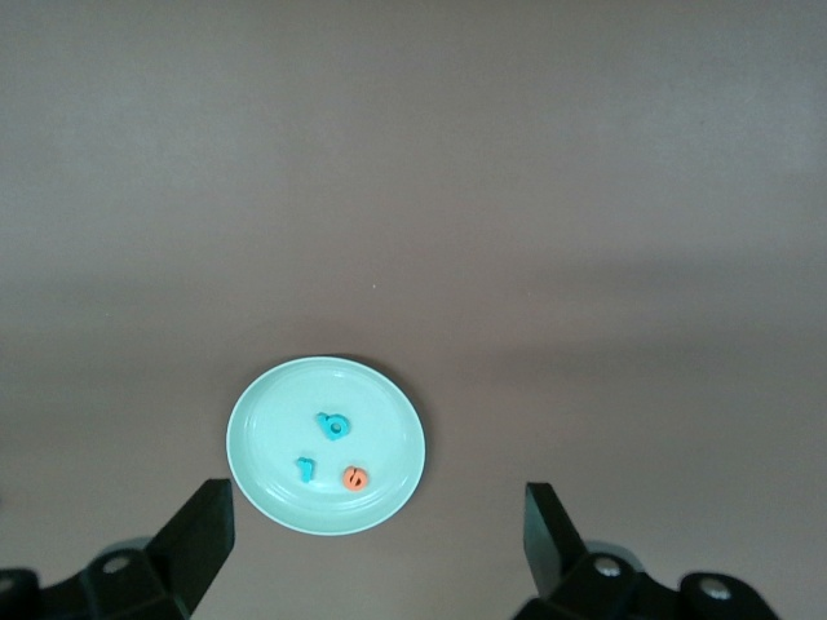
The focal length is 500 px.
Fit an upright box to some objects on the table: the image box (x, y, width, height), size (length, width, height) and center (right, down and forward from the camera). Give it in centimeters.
turquoise plate: [226, 356, 199, 180], [19.3, 18.7, 2.2], [-8.8, 14.1, 51.0] cm

